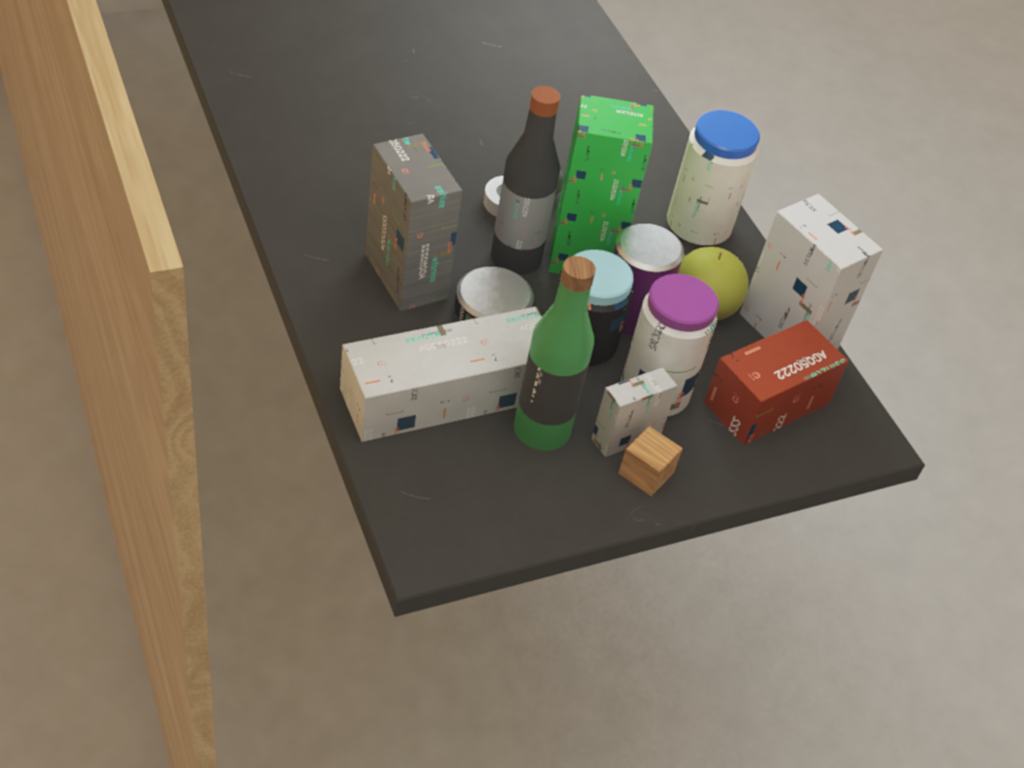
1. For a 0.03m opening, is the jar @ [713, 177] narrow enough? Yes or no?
No.
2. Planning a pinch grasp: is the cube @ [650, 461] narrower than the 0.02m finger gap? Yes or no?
No.
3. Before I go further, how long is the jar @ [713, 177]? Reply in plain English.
0.16m or so.
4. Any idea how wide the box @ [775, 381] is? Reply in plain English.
Around 0.09m across.
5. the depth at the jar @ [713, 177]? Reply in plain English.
It's roughly 1.55m from the lens.
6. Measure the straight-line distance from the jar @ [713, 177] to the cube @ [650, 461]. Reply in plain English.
Around 0.38m.
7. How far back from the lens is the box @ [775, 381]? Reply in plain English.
Roughly 1.40m.
